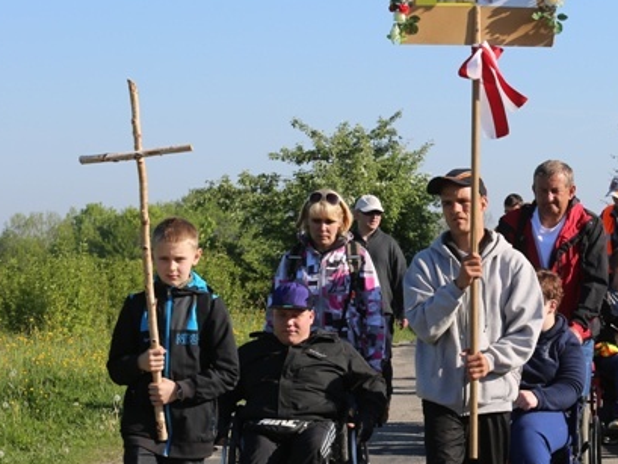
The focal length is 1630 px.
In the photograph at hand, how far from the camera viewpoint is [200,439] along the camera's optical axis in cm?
696

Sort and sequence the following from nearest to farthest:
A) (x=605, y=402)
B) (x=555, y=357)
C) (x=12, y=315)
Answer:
(x=555, y=357)
(x=605, y=402)
(x=12, y=315)

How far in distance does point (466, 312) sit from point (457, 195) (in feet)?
1.69

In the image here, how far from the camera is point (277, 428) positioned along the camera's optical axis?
28.6ft

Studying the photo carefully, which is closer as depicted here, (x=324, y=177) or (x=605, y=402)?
(x=605, y=402)

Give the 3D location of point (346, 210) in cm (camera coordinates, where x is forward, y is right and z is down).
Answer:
(998, 23, -13)

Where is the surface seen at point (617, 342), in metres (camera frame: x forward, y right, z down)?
(11.93, 2.26, 0.81)

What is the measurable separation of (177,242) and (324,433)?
2.09m

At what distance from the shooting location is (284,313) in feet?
29.3

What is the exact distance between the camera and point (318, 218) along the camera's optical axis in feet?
32.2

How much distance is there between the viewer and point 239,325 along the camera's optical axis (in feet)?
83.1

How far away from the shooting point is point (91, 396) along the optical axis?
1463 centimetres

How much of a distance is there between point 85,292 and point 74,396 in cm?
1121

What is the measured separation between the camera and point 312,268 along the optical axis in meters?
9.91

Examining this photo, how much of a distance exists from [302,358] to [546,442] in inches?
59.5

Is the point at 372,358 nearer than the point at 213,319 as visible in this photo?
No

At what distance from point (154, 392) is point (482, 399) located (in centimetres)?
140

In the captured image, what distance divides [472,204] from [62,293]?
1911 centimetres

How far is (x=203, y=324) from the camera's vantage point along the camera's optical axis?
7.03 m

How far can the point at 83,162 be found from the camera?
6864 millimetres

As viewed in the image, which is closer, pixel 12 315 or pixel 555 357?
pixel 555 357

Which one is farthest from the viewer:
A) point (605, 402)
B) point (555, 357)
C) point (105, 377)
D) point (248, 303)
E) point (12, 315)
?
point (248, 303)

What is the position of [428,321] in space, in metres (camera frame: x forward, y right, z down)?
(6.91, 0.51, 0.38)
